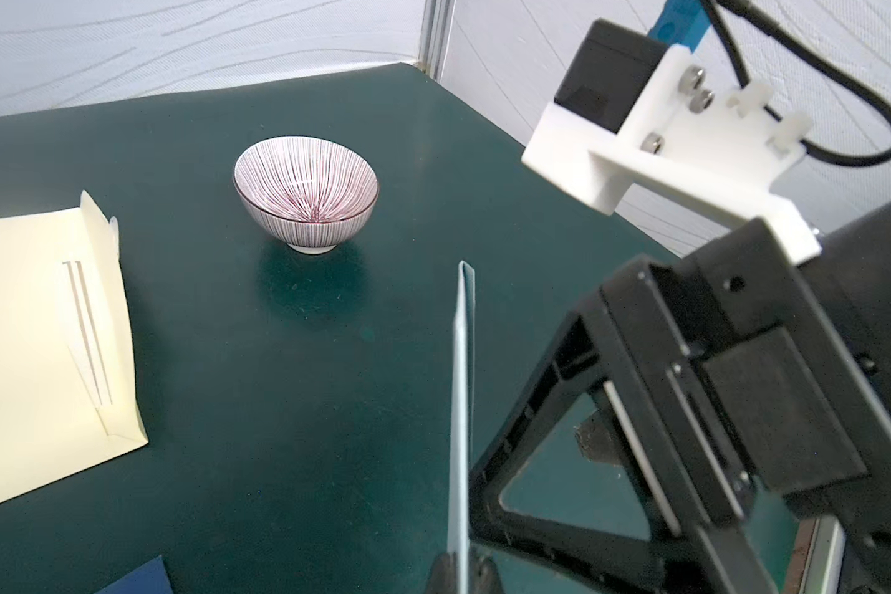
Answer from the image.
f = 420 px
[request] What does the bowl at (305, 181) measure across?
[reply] 4.5 inches
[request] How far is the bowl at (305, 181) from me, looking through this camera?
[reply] 15.1 inches
